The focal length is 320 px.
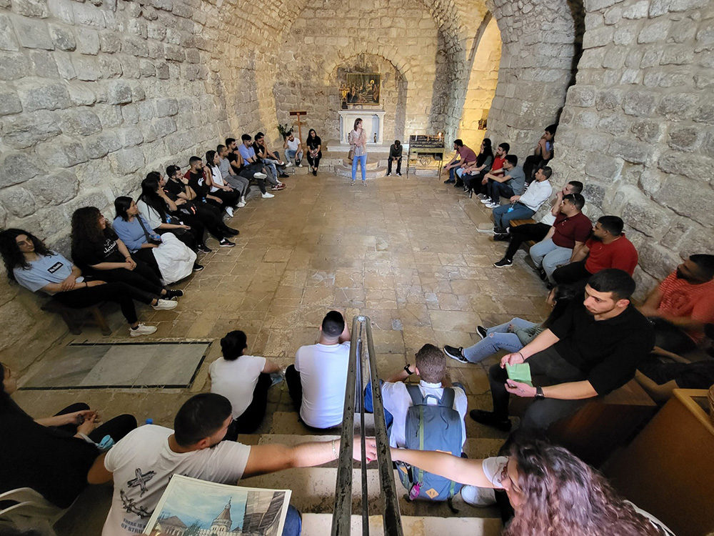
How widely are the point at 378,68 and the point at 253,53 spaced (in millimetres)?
4750

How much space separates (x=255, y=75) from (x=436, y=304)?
320 inches

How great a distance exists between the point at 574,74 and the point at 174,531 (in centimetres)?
772

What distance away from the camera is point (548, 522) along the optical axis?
38.2 inches

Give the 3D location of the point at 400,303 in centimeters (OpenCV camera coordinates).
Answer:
(50, 41, 362)

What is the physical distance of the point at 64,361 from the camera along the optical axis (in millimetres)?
2752

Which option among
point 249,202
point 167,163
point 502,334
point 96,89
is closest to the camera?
point 502,334

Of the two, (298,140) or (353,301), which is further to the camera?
(298,140)

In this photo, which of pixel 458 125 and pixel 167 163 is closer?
pixel 167 163

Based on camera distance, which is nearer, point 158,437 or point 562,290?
point 158,437

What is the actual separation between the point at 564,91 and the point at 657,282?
170 inches

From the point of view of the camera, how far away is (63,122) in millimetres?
3078

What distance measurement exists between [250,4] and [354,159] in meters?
3.92

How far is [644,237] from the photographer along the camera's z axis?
10.8ft

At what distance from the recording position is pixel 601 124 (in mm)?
3934

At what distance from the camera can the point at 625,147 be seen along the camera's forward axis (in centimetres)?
356

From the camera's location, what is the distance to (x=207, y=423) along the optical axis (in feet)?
4.16

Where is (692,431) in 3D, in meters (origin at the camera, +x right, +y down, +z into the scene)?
(1.51, 0.73, 1.42)

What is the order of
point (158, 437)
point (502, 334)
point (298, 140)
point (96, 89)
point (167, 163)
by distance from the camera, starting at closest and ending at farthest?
1. point (158, 437)
2. point (502, 334)
3. point (96, 89)
4. point (167, 163)
5. point (298, 140)

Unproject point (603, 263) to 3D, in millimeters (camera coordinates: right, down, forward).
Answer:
(2293, -43, 2934)

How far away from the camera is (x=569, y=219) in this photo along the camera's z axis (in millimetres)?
3658

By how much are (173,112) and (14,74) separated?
7.89ft

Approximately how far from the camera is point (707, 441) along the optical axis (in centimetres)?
135
